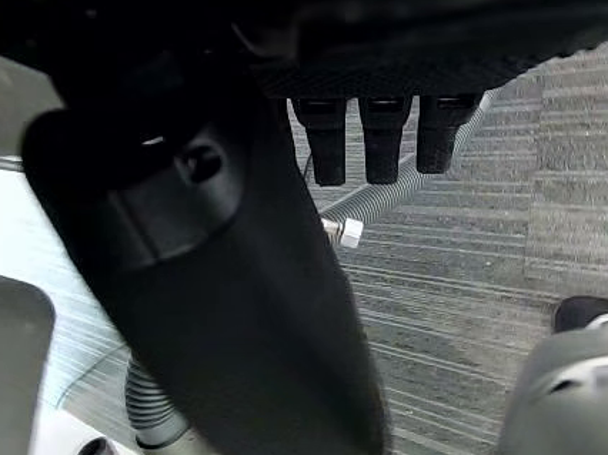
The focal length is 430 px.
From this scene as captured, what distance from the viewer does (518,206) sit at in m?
0.54

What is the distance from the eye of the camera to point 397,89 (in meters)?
0.08

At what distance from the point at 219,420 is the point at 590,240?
553 mm

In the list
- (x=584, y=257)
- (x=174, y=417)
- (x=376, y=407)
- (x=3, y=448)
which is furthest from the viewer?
(x=584, y=257)

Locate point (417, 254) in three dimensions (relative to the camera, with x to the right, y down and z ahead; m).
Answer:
(0.166, 0.041, 0.618)

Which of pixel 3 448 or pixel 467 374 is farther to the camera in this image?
pixel 467 374

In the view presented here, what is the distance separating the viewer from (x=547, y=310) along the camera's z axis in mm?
510

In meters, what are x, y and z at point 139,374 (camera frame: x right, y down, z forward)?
(-0.120, 0.108, 0.335)

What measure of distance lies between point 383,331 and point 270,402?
0.61 meters

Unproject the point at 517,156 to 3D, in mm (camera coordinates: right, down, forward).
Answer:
(283, -94, 542)

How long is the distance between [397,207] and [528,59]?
1.952ft

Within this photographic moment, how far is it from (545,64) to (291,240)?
60.4cm

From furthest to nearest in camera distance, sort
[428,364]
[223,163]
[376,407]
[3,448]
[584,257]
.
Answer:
1. [428,364]
2. [584,257]
3. [3,448]
4. [376,407]
5. [223,163]

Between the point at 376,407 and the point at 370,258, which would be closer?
the point at 376,407

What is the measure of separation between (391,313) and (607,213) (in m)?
0.32

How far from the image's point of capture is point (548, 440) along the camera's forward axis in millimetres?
164

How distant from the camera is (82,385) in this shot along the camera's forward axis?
43.03 inches

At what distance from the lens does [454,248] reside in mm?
585

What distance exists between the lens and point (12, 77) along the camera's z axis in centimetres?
13.9

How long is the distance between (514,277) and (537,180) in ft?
0.42

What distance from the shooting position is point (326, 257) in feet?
0.22

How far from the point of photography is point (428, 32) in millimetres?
53

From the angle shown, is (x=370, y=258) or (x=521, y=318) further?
(x=370, y=258)
